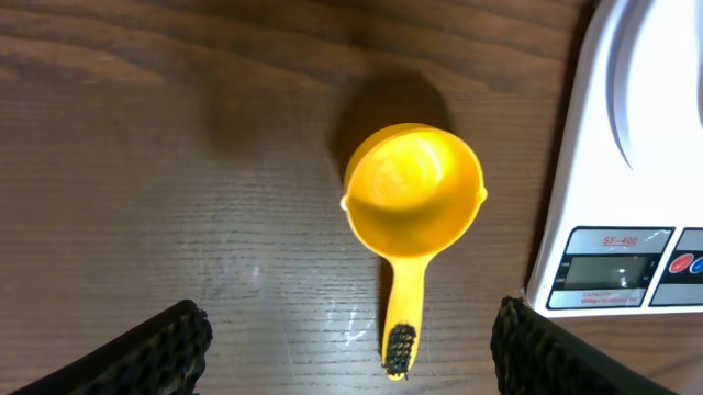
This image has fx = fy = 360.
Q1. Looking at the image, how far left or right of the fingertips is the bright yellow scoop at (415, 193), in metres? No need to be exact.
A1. 0.03 m right

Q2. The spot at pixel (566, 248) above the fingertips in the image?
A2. yes

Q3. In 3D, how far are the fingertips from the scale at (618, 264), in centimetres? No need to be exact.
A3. 19 cm

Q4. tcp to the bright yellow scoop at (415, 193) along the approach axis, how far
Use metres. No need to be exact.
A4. 0.10 m

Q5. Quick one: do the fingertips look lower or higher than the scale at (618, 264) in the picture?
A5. lower

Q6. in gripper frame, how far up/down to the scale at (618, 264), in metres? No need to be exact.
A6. 0.05 m down

